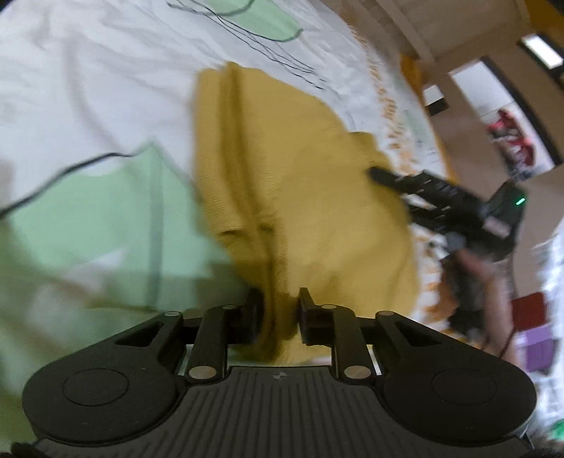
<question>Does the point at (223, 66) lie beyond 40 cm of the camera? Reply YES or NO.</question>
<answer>NO.</answer>
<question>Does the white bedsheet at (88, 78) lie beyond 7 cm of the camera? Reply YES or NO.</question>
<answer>YES.</answer>
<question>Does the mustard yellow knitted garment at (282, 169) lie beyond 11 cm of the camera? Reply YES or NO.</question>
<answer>YES.</answer>
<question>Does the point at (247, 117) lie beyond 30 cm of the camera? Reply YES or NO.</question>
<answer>NO.</answer>
